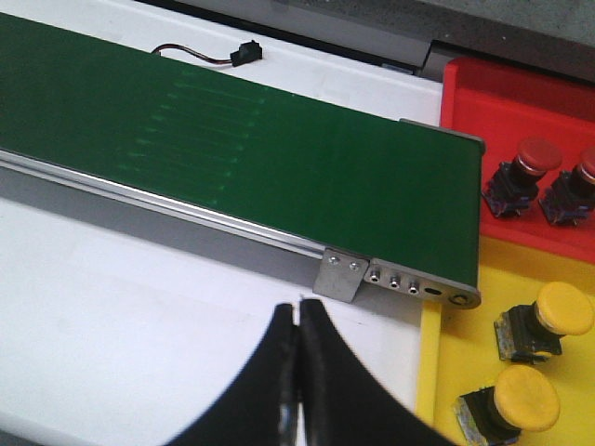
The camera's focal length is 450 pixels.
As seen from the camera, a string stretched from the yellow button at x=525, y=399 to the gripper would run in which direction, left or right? left
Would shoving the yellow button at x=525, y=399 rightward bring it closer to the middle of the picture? no
